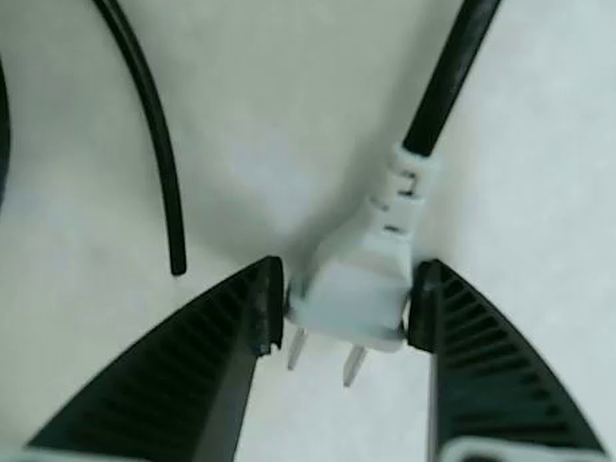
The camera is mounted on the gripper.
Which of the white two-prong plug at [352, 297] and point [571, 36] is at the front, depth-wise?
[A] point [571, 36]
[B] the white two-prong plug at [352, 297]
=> [A] point [571, 36]
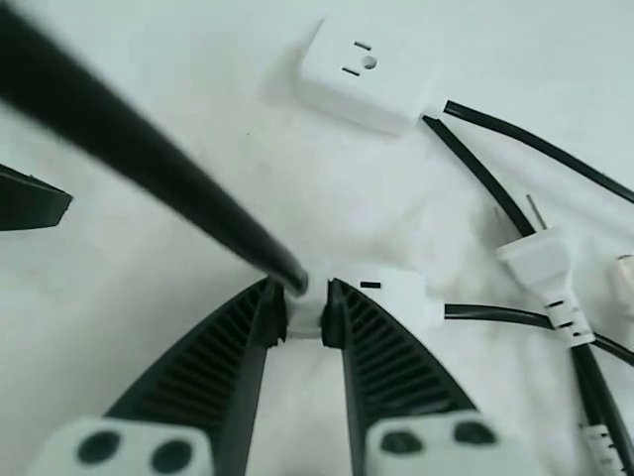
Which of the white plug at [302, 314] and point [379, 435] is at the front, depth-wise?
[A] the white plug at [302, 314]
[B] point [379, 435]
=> [B] point [379, 435]
